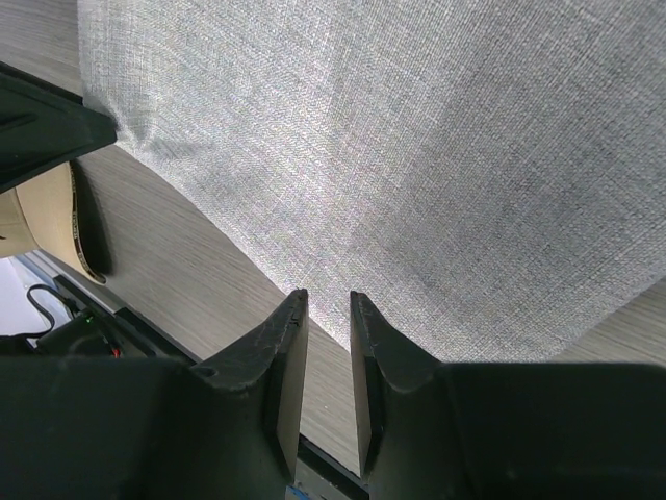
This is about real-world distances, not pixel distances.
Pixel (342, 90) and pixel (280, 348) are 98 millimeters apart.
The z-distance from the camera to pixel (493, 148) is 124 millimeters.
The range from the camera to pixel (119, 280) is 394 millimeters.
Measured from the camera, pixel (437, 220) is 148 millimeters away.
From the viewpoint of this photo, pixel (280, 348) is 89 millimeters away.
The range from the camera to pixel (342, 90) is 146 millimeters.
